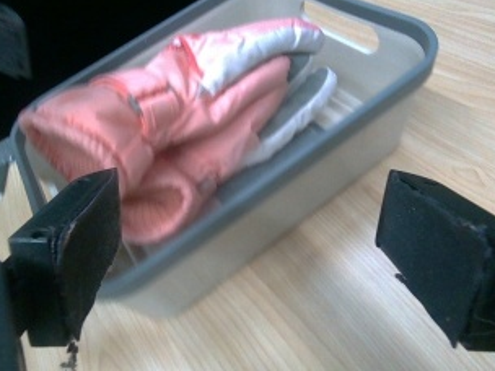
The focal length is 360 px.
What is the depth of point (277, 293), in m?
0.237
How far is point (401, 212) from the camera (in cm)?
8.7
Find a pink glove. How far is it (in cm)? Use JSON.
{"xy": [109, 122], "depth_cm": 16.2}
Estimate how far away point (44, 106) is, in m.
0.169
